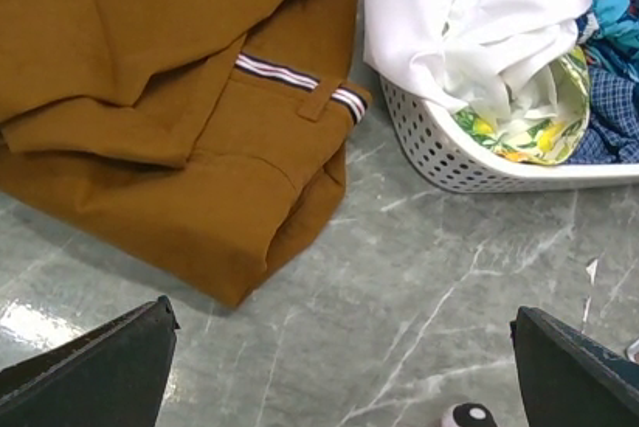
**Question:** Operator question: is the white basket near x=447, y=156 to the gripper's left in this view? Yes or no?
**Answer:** no

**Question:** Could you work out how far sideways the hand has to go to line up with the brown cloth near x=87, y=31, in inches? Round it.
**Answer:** 6 inches left

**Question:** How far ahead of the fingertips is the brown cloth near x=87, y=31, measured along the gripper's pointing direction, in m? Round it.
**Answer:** approx. 0.22 metres

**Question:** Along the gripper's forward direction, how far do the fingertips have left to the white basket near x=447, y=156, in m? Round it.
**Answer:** approx. 0.24 metres

